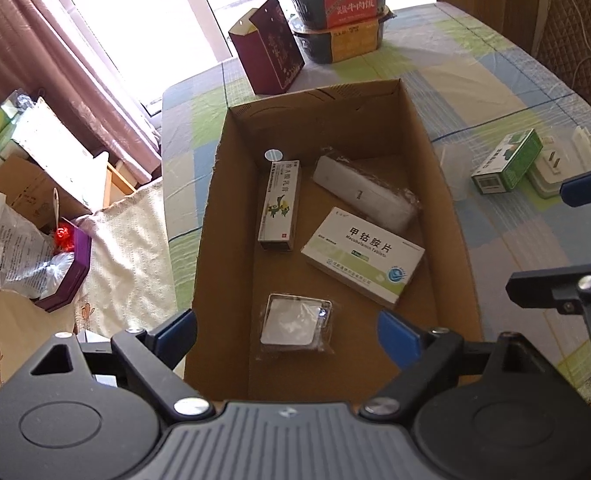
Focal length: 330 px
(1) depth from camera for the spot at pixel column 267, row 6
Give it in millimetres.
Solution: approximately 441 mm
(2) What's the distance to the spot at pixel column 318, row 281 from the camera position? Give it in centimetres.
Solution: approximately 36.6 cm
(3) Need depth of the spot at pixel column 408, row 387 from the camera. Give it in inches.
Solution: approximately 2.7 in
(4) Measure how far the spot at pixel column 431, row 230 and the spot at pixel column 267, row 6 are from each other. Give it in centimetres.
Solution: approximately 44.0 cm
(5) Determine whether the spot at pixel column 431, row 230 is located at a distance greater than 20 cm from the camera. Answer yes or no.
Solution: yes
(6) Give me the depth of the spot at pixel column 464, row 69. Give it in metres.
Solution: approximately 0.498 m
